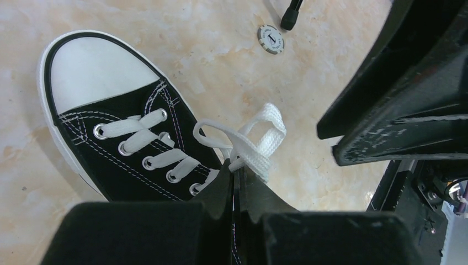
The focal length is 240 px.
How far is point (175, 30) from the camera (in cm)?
23.4
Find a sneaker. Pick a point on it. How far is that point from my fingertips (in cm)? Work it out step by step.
Where the fingertips would meet: at (238, 163), depth ≈ 14.9 cm
Sneaker: at (121, 118), depth ≈ 14.8 cm
Forward = object depth - fingertip depth = 14.8 - 14.9 = -0.1 cm
Right of the fingertips ≈ -7.3 cm
Down from the fingertips ≈ -2.8 cm
Total distance = √(forward² + right² + down²) = √((-0.1)² + (-7.3)² + (-2.8)²) = 7.8 cm
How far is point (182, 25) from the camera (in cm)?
23.9
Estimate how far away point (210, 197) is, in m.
0.085
